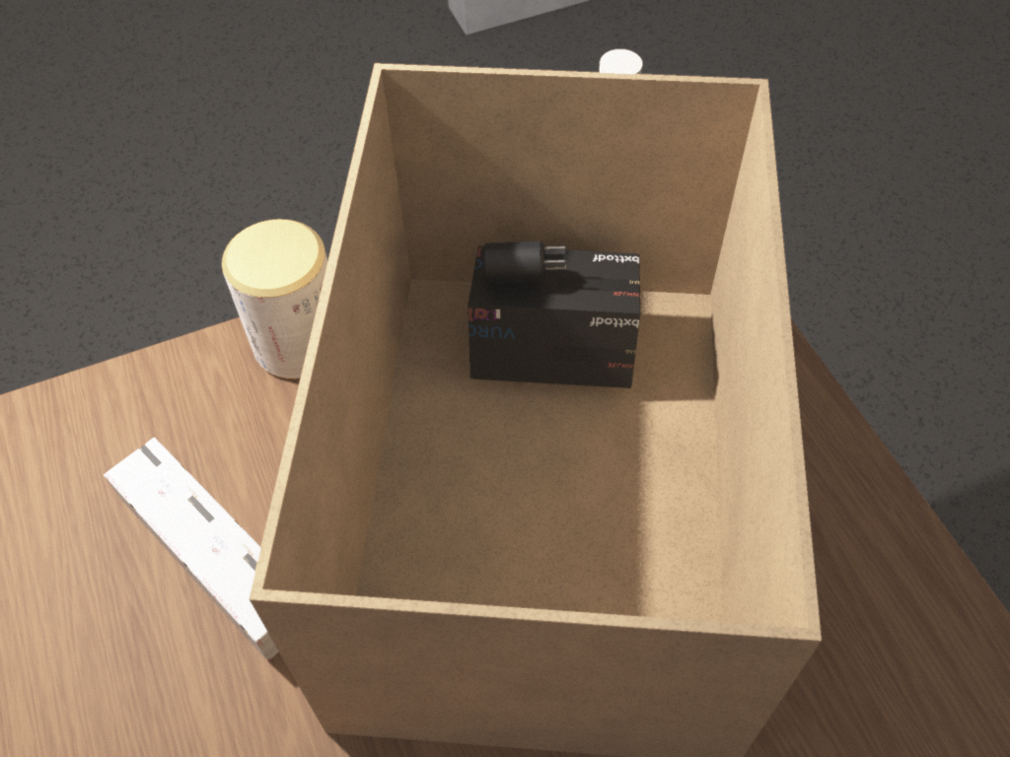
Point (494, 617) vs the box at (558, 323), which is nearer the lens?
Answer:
point (494, 617)
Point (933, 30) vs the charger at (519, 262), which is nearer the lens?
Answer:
the charger at (519, 262)
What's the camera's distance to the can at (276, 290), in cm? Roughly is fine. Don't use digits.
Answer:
seventy-two centimetres
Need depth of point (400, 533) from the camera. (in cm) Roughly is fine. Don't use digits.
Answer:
seventy-three centimetres
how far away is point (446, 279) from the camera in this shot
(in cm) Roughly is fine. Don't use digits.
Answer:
eighty-six centimetres
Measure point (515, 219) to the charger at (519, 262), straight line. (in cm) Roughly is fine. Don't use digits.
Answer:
eight centimetres
